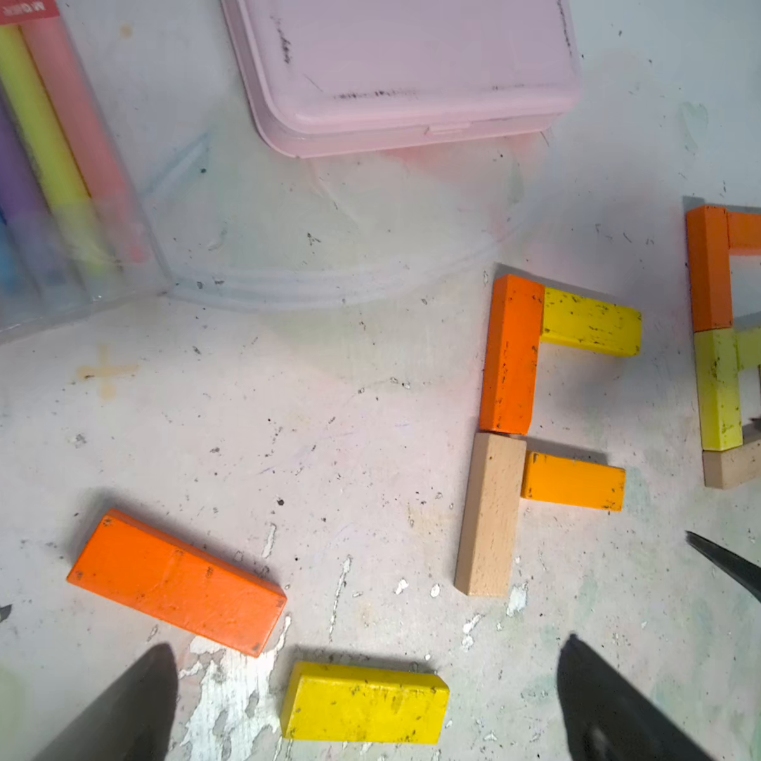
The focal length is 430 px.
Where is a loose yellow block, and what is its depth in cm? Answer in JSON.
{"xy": [363, 702], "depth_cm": 22.0}
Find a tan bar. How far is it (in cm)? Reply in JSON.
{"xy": [490, 514], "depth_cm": 24.8}
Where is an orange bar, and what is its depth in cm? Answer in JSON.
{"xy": [513, 356], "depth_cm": 25.4}
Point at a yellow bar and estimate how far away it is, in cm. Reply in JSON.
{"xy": [591, 323], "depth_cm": 27.7}
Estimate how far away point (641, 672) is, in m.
0.321
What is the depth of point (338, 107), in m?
0.190
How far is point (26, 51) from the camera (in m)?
0.163
